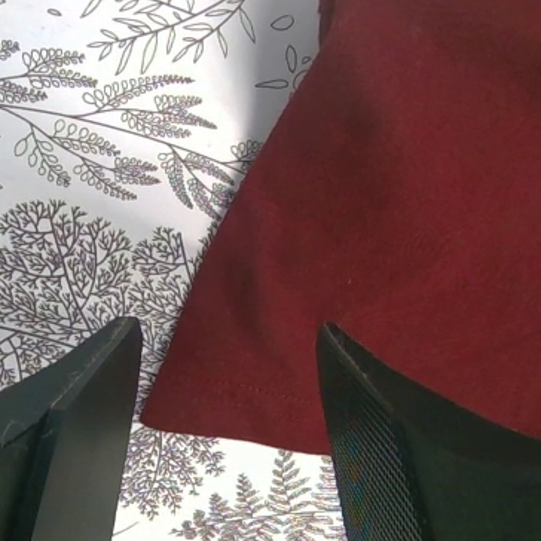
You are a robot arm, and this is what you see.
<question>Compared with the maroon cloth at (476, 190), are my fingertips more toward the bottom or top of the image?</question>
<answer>Bottom.</answer>
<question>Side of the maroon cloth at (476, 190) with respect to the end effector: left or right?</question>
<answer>Right.</answer>
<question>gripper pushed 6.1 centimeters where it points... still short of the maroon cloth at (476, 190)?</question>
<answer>No.</answer>
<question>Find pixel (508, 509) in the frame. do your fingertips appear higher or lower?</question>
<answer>Higher.</answer>
